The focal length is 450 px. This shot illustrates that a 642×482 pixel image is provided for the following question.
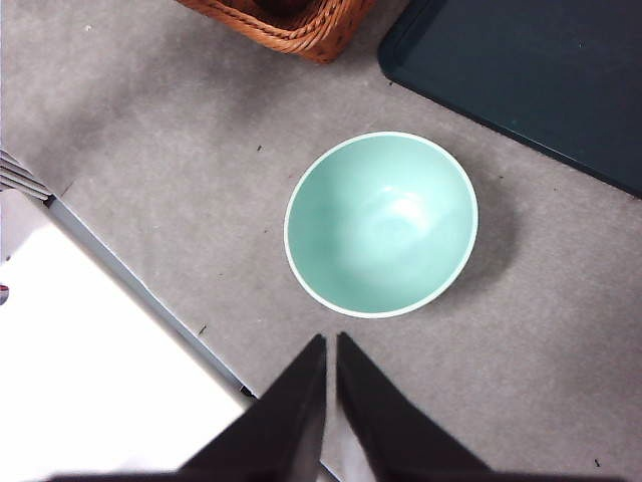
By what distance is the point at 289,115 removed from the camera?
0.39 m

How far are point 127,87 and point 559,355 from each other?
0.46m

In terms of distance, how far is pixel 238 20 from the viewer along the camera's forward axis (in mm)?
354

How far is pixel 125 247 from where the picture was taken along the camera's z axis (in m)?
0.41

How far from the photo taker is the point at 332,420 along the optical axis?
0.999 feet

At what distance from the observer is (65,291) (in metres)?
0.42

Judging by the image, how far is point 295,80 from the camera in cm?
39.9

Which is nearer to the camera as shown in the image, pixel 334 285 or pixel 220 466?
pixel 220 466

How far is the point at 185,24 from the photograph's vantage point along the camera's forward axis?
467mm

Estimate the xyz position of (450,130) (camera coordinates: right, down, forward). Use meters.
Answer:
(0.091, -0.082, 0.338)

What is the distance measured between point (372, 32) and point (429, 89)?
0.278 feet

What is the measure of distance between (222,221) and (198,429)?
0.16 meters

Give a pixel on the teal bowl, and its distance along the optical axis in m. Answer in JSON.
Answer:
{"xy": [382, 224], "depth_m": 0.332}

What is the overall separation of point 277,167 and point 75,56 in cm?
31.2

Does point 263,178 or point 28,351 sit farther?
point 28,351

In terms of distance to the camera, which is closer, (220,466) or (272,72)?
(220,466)

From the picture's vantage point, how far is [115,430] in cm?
35.6

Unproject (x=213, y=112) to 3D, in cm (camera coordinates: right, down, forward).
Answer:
(-10.7, -11.7, 42.0)
